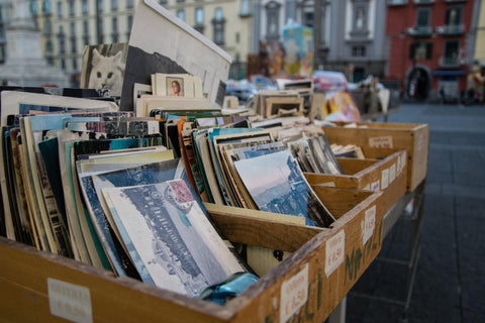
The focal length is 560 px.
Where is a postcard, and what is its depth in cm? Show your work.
Pixel: (171, 236)
Endpoints: (111, 188), (219, 282)
Size in pixels = √((219 - 111)² + (282 - 188)²) = 143 px
Actual size ≈ 13.7 cm
Distance from the camera = focal length · actual size / size in pixels = 560 · 13.7 / 143 = 53.7 cm
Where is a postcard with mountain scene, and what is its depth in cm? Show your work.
Pixel: (282, 188)
Endpoints: (241, 159), (330, 223)
Size in pixels = √((330 - 241)² + (223 - 159)²) = 110 px
Actual size ≈ 12.6 cm
Distance from the camera = focal length · actual size / size in pixels = 560 · 12.6 / 110 = 64.1 cm
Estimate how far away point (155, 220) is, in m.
0.542
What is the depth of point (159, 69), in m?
0.771
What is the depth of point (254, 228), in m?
0.584
